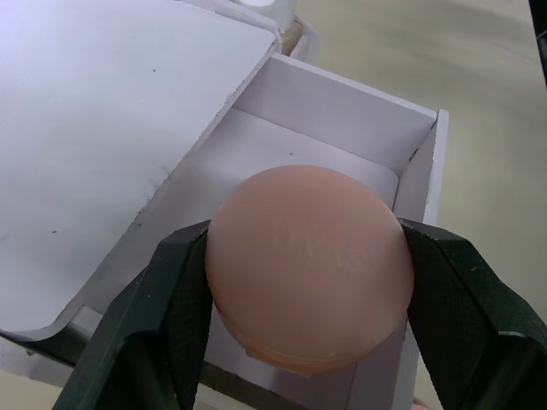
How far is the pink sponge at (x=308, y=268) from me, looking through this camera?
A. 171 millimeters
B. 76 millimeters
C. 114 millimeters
B.
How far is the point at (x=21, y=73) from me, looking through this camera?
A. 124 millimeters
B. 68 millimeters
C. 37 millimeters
A.
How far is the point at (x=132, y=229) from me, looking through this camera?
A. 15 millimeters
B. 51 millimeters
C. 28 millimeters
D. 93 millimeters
D.
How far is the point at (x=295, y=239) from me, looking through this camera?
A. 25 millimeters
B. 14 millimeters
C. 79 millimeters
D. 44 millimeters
C.
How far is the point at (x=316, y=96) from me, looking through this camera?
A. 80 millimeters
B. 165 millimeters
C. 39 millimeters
B.
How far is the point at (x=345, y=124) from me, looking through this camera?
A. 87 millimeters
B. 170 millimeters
B.
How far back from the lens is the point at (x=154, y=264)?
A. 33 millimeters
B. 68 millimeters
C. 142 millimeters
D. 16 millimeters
B.
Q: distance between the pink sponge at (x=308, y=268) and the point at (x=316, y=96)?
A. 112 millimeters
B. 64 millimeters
A.
